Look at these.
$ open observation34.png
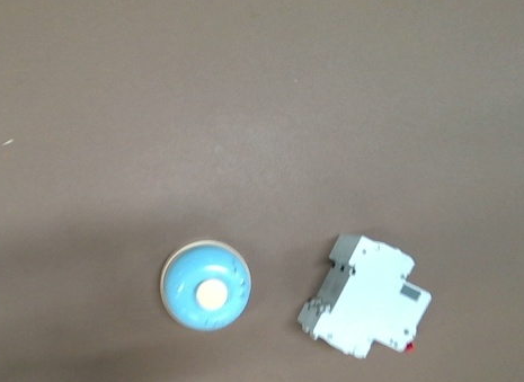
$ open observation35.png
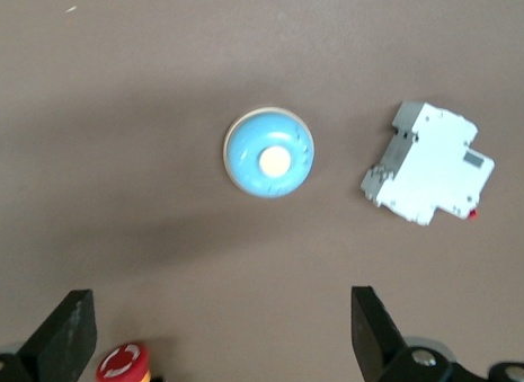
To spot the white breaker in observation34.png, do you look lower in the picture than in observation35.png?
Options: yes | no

yes

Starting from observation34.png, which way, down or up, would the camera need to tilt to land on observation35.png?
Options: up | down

down

